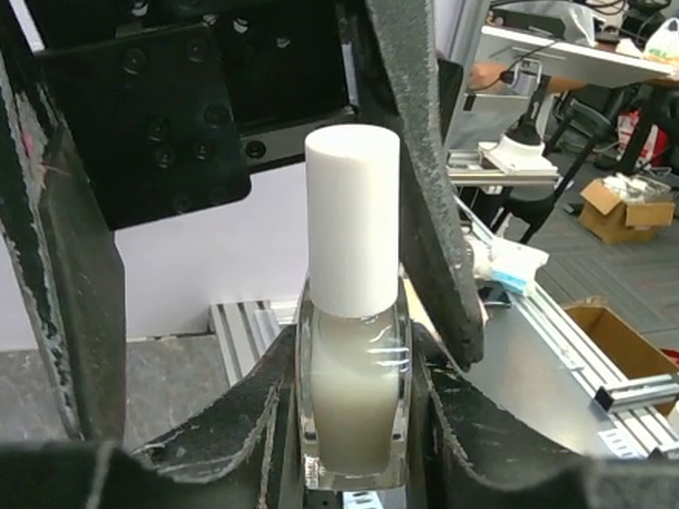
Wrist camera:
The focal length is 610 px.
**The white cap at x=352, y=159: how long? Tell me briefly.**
3.2 cm, roughly.

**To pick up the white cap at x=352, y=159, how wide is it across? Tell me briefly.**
roughly 1.5 cm

